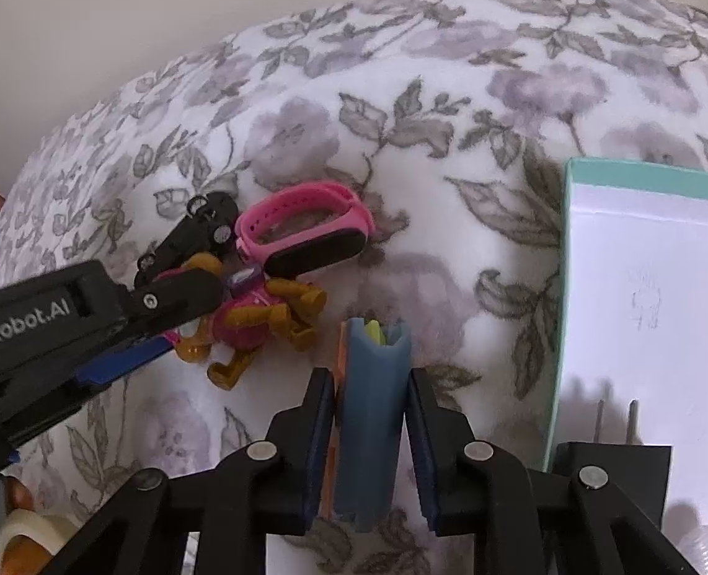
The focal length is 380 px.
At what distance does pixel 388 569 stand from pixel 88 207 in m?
0.376

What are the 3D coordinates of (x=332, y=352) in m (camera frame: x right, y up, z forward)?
(-0.009, -0.028, 0.160)

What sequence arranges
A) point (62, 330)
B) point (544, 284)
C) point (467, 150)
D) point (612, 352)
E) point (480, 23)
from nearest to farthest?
point (62, 330)
point (612, 352)
point (544, 284)
point (467, 150)
point (480, 23)

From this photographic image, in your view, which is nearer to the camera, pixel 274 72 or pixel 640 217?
pixel 640 217

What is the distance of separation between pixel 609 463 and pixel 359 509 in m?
0.075

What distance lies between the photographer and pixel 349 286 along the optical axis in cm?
16.9

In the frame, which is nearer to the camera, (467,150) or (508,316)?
(508,316)

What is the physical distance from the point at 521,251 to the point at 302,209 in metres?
0.107

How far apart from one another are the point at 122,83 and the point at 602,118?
580mm

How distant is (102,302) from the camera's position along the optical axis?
0.076m

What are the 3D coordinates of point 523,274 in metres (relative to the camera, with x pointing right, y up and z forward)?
(0.068, 0.005, 0.144)

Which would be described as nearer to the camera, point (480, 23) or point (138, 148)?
point (480, 23)

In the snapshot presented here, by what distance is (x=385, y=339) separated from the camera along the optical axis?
98 millimetres

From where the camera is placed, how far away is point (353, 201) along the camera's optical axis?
0.169 metres

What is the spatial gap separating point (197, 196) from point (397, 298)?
0.123 metres

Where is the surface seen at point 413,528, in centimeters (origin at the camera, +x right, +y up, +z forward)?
(2.2, -9.1, 12.2)

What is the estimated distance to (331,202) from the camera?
177mm

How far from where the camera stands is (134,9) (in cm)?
31.0

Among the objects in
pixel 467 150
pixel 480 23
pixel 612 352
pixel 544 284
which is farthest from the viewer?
pixel 480 23

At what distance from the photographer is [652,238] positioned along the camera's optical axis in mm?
124

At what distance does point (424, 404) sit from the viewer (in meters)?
0.093

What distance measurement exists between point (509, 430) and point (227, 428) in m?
0.123

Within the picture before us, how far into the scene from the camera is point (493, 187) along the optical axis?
0.529ft
